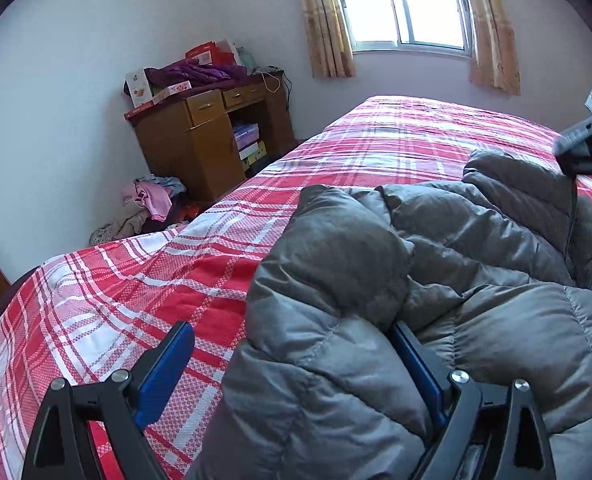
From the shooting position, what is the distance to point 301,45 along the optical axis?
158.2 centimetres

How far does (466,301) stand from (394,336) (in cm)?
5.0

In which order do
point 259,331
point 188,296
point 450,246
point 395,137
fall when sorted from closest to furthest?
point 259,331 → point 450,246 → point 188,296 → point 395,137

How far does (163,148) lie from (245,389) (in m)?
1.618

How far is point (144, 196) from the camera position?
121.3cm

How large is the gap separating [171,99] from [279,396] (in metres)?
1.449

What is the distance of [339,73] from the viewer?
156.4cm

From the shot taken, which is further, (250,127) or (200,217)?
(250,127)

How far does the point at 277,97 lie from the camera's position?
1.784m

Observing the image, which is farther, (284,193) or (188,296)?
(284,193)

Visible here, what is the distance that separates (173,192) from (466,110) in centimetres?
152.2

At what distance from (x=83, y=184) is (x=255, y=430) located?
1702 mm

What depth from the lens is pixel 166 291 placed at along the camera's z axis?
0.179 m

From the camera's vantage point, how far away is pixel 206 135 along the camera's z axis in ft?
4.200

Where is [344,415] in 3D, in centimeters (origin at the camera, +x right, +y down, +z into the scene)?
(1.5, 5.2, 6.1)

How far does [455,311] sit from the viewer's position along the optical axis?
0.351ft

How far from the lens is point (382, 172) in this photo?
280 mm

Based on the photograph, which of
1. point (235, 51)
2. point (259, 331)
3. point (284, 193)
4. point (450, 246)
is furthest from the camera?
point (235, 51)

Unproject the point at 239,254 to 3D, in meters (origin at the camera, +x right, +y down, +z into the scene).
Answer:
(-0.044, 0.011, 0.195)

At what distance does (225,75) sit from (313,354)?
164.2 cm

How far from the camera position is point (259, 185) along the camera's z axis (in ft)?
1.021

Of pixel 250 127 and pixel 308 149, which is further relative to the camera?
pixel 250 127

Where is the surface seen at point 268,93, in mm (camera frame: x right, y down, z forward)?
(-200, -1126, 1681)
